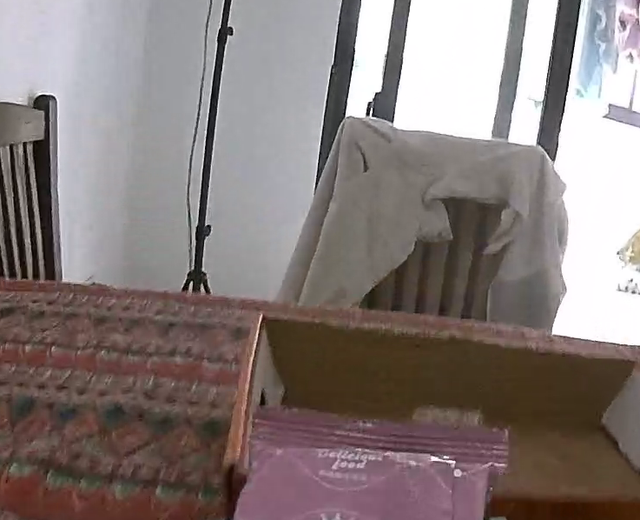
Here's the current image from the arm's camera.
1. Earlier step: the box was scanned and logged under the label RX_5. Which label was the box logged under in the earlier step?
The box was logged under the label RX_5.
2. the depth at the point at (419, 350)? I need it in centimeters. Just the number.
50.4
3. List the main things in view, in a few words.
Purple packet, box, patterned cloth, chairs, draped cloth, thin black stand
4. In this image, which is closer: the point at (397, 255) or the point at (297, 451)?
point at (297, 451)
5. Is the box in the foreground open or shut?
The box is open at the top.
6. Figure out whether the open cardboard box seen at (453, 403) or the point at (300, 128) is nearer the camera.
open cardboard box seen at (453, 403)
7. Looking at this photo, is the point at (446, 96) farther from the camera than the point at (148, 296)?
Yes
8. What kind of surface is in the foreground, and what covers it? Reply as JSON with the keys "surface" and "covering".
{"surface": "table", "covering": "patterned cloth"}
